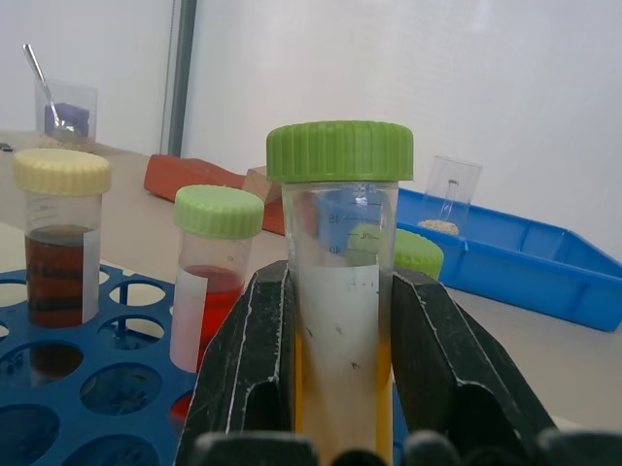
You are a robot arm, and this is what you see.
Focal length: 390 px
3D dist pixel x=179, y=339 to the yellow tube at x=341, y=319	0.09 m
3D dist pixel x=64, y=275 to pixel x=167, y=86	0.85 m
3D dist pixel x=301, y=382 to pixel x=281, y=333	0.03 m
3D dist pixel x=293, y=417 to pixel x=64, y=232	0.14 m
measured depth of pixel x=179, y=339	0.15 m
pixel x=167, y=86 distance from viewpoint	0.90 m
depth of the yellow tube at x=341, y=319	0.08 m
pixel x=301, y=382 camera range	0.09 m
